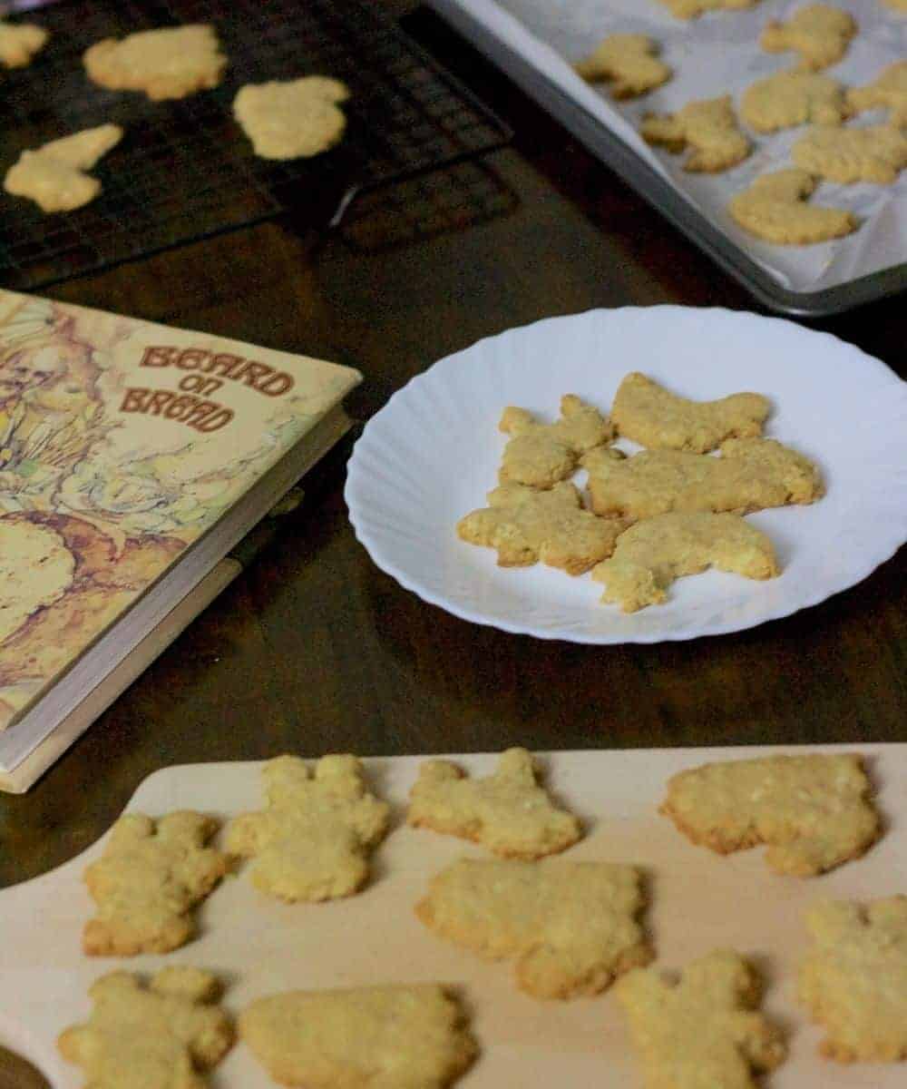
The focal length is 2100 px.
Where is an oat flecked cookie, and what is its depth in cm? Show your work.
Position in the image: (702, 480)
Opposite edges: (590, 485), (818, 474)
Size in pixels = sqrt((818 - 590)**2 + (485 - 474)**2) = 228 px
Physical size ~ 7.9 cm
Depth = focal length * physical size / size in pixels = 2100 * 7.9 / 228 = 72.8 cm
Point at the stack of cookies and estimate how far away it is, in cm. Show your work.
Position in the image: (642, 490)
Opposite edges: (460, 523), (819, 474)
Size in pixels = sqrt((819 - 460)**2 + (523 - 474)**2) = 362 px
Physical size ~ 12.5 cm
Depth = focal length * physical size / size in pixels = 2100 * 12.5 / 362 = 72.5 cm
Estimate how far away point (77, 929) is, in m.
0.623
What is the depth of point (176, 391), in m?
0.782
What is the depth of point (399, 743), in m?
0.673
